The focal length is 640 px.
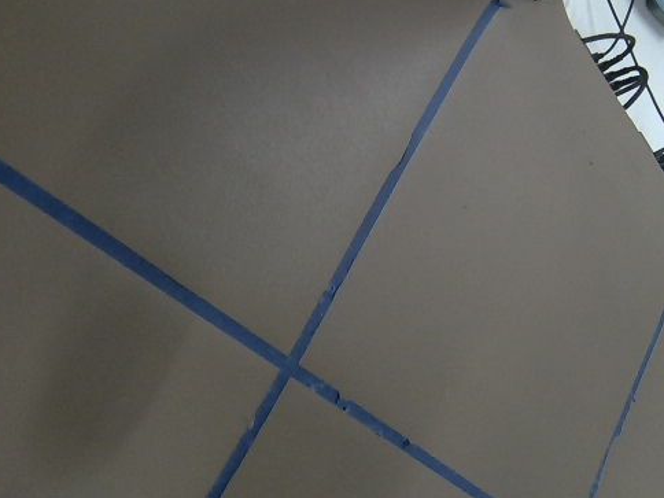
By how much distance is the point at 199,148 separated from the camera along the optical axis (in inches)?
15.07

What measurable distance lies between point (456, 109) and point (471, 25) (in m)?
0.07

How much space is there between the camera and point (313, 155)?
0.43 m

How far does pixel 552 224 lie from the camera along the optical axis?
1.906ft

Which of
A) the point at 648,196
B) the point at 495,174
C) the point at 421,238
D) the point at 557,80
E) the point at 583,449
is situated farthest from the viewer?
the point at 648,196

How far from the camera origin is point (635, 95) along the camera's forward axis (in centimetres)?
68.7

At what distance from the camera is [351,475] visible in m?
0.45

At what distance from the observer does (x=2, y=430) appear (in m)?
0.32

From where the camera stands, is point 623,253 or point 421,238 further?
point 623,253

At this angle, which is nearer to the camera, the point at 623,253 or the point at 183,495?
the point at 183,495

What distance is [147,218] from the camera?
365 mm

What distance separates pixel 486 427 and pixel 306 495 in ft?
0.60

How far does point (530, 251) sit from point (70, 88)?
0.39 m

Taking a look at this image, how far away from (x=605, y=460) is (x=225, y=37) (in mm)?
550

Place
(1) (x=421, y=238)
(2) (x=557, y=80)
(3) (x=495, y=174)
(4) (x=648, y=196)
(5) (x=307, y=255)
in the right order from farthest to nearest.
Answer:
(4) (x=648, y=196), (2) (x=557, y=80), (3) (x=495, y=174), (1) (x=421, y=238), (5) (x=307, y=255)

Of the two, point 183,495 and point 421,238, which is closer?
point 183,495

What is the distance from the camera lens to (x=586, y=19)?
2.393 ft

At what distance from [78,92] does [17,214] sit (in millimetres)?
72

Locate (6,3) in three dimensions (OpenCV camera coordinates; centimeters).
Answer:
(-16.1, -12.1, 32.3)

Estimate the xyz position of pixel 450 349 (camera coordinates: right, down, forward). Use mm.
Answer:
(96, 81, 510)

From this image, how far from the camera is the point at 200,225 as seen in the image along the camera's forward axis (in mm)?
384

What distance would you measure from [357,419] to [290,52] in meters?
0.26

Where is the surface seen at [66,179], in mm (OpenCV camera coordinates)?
(-140, -37, 340)
